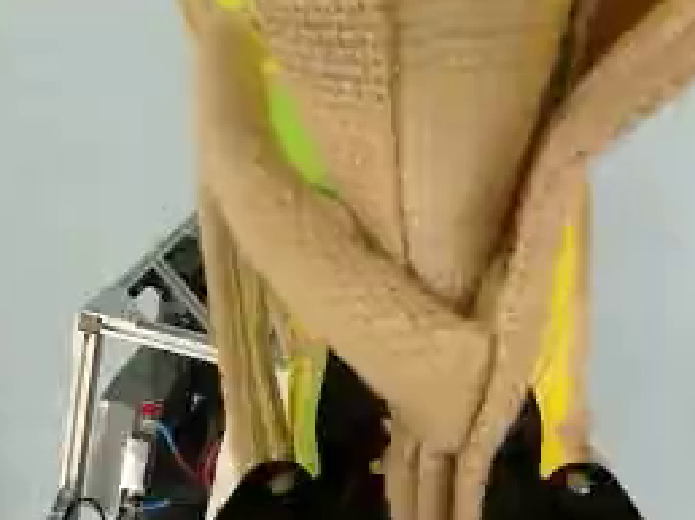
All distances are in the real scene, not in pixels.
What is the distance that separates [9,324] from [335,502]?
141.9 cm

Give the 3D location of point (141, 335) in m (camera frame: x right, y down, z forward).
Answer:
(-0.199, 0.072, 0.669)

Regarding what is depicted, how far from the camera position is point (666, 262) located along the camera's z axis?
1175 millimetres

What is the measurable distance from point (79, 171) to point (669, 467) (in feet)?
4.351

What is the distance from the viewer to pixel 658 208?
3.738ft

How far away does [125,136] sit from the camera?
1212 mm

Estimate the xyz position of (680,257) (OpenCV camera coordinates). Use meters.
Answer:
(0.635, -0.003, 1.167)

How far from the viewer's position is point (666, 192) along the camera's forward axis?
1126 mm

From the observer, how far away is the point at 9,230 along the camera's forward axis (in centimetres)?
130.8

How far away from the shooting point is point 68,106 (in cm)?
120.5

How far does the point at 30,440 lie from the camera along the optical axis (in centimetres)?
148.3

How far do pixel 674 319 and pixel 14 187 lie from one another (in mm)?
1286

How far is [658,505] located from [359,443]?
149.6cm

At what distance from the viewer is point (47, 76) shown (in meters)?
1.189

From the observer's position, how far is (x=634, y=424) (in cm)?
130.8

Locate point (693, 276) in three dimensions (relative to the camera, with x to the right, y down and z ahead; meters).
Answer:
(0.667, 0.033, 1.178)
